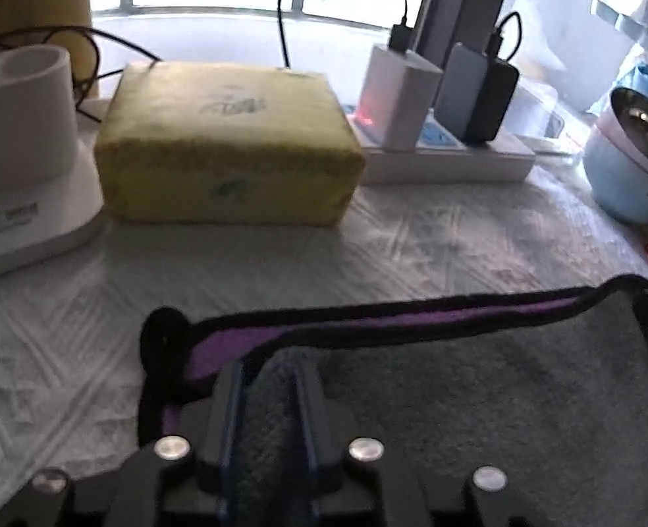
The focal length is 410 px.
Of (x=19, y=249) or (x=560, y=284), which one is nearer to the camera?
(x=19, y=249)

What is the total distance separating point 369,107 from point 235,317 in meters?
0.165

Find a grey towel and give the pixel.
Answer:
[497, 394]

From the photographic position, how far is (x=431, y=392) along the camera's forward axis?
0.485ft

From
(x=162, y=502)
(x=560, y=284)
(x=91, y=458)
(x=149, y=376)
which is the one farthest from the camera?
(x=560, y=284)

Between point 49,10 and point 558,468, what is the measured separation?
14.47 inches

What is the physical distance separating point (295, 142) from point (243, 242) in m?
0.053

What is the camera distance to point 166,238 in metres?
0.176

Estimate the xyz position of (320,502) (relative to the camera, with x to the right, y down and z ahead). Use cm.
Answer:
(0.1, 4.6, 6.8)

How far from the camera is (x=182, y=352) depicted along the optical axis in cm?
13.6

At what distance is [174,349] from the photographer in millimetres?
136

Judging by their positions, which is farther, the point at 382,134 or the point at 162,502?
the point at 382,134

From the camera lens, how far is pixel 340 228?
0.214 meters

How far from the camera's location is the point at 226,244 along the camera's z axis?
0.183m

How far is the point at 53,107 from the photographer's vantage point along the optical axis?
14.9 centimetres

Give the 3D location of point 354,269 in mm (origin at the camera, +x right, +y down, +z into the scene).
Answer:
(15, 3, 195)

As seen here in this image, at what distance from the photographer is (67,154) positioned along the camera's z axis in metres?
0.170

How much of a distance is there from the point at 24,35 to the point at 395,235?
0.264 m

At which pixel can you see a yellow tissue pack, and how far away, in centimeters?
(227, 150), 16.1 centimeters
